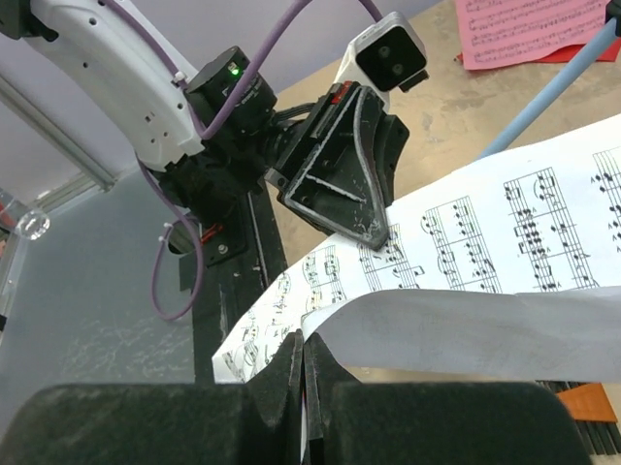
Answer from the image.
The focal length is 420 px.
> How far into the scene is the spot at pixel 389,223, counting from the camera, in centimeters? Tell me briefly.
The spot at pixel 389,223 sits 24.6cm from the camera.
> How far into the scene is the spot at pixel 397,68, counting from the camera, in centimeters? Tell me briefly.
The spot at pixel 397,68 sits 32.0cm from the camera.
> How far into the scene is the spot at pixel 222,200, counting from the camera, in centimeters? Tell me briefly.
The spot at pixel 222,200 sits 63.9cm from the camera.
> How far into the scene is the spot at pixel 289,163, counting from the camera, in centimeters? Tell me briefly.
The spot at pixel 289,163 sits 29.8cm from the camera.
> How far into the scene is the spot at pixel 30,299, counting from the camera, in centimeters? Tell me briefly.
The spot at pixel 30,299 sits 76.0cm from the camera.
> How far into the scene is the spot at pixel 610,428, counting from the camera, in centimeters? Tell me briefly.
The spot at pixel 610,428 sits 30.3cm from the camera.
